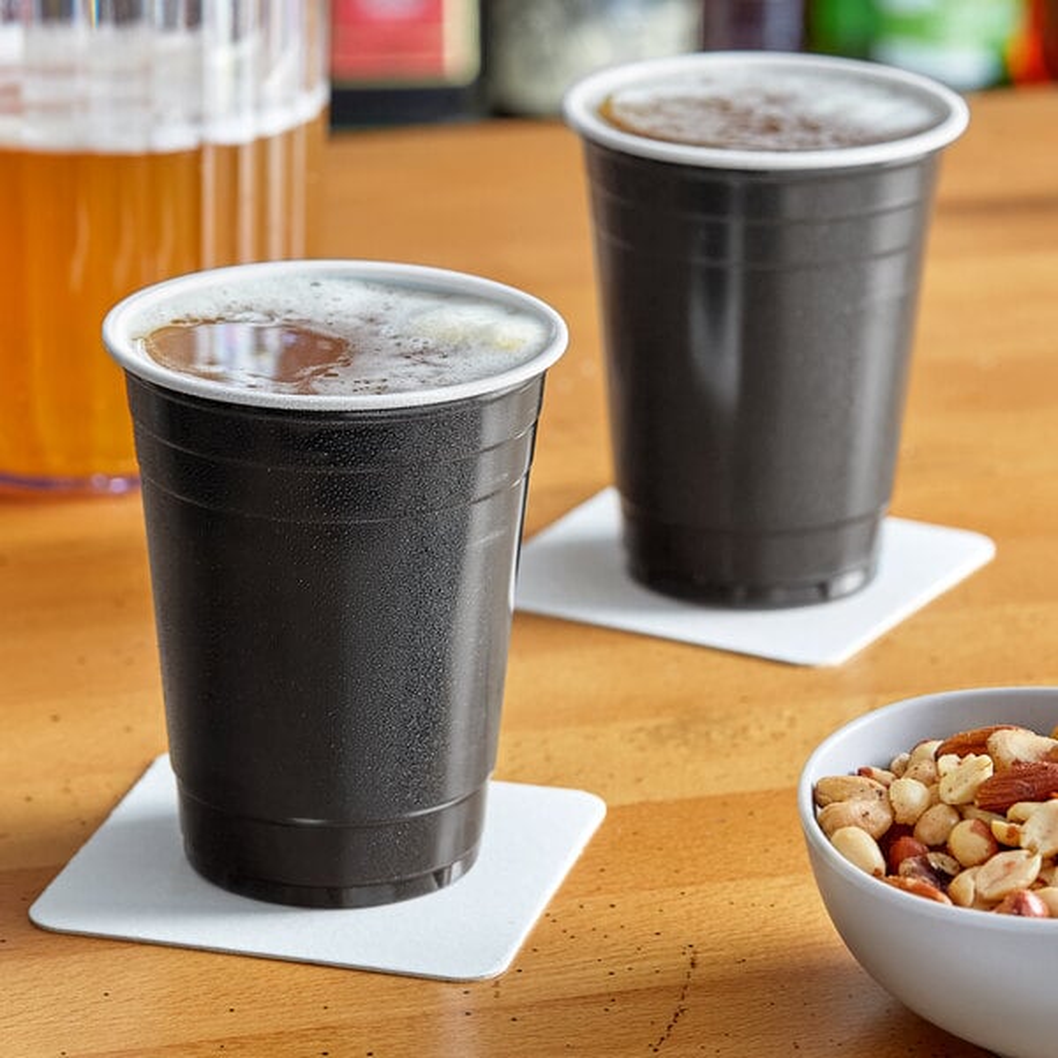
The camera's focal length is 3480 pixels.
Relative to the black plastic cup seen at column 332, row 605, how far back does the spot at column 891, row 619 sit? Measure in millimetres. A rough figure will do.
187

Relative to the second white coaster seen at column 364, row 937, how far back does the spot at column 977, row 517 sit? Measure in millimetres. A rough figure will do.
242

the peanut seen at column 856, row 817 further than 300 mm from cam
yep

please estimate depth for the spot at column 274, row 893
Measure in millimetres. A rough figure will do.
742

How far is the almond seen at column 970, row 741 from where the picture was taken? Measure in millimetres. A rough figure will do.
722

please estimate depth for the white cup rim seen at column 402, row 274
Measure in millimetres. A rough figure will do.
768

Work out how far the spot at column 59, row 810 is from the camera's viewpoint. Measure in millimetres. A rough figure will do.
788

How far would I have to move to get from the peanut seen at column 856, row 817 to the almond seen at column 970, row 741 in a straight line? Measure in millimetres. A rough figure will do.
37

